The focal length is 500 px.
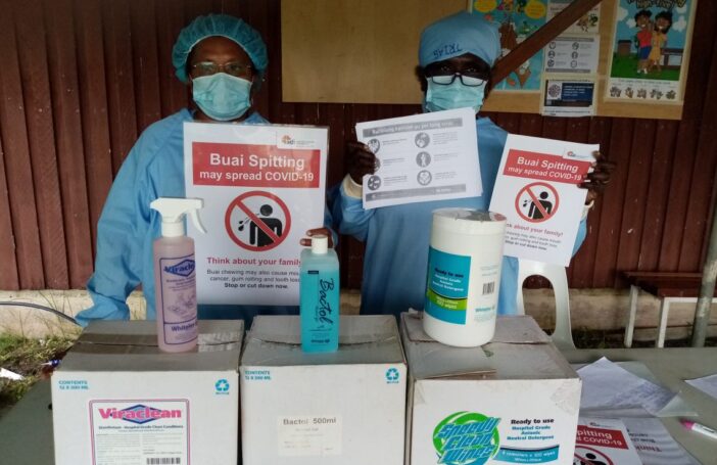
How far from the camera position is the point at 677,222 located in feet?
12.5

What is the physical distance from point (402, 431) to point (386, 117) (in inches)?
108

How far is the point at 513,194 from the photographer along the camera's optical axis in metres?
1.58

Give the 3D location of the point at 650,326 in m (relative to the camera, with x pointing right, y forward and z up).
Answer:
(2.33, 3.97, -0.75)

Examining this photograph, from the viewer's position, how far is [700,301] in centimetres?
264

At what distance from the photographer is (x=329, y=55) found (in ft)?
10.6

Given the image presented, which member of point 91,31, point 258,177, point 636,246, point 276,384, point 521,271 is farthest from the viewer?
point 636,246

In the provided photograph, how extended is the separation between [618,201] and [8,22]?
4.35 m

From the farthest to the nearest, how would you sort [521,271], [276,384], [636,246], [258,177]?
[636,246], [521,271], [258,177], [276,384]

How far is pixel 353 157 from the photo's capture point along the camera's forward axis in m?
1.52

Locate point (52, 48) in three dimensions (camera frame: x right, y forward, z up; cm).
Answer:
(-198, 322, 119)

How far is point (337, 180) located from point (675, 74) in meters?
2.45

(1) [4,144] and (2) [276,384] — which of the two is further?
(1) [4,144]

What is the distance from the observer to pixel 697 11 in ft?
11.0

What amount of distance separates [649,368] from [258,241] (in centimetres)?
131

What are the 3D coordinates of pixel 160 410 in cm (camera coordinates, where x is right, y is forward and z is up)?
(-33, 84, -30)

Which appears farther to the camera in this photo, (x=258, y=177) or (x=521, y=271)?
(x=521, y=271)

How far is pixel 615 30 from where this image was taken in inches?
131

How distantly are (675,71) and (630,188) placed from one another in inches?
33.4

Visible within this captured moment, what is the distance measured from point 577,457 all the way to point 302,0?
2.96m

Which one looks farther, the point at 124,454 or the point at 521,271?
the point at 521,271

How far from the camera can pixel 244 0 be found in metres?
3.17

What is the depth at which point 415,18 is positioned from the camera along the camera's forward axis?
320 cm
